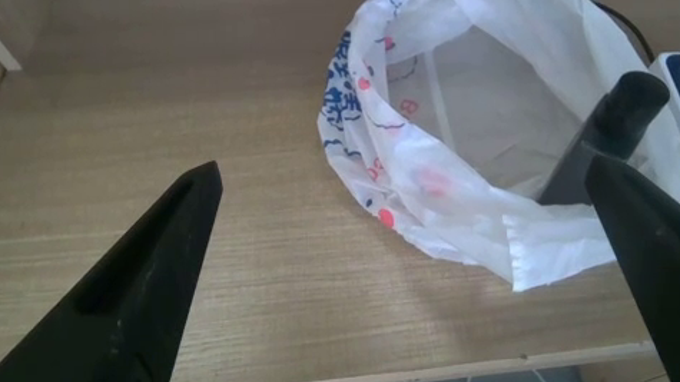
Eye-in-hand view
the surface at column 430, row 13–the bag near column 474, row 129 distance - 126 millimeters
